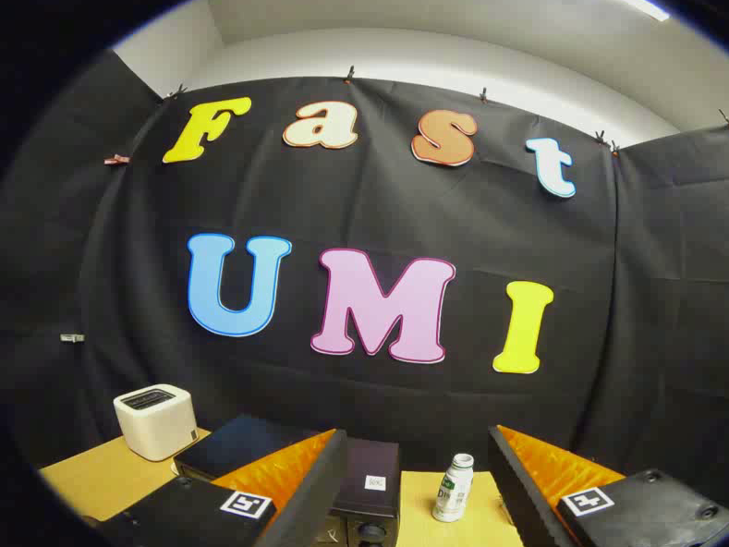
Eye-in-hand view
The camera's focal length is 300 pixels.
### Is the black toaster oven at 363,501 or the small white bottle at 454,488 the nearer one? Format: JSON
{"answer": "black toaster oven"}

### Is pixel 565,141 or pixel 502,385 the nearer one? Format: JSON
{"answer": "pixel 502,385"}

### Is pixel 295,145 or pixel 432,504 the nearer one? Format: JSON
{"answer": "pixel 432,504"}

